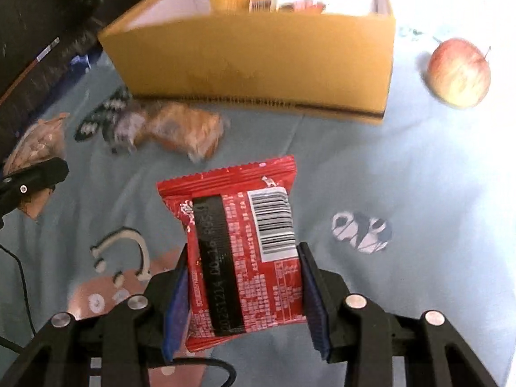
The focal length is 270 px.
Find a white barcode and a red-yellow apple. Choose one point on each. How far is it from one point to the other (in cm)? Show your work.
White barcode: pixel (273, 225), depth ~ 10.6 cm
Red-yellow apple: pixel (460, 73), depth ~ 19.9 cm
Difference in the image plane ~ 24.2 cm
Depth difference = 19.9 - 10.6 = 9.3 cm
Distance = sqrt(difference in the image plane**2 + depth difference**2) = sqrt(24.2**2 + 9.3**2) = 25.9 cm
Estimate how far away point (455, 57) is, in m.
0.198
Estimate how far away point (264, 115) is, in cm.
29.4
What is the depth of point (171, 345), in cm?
6.7
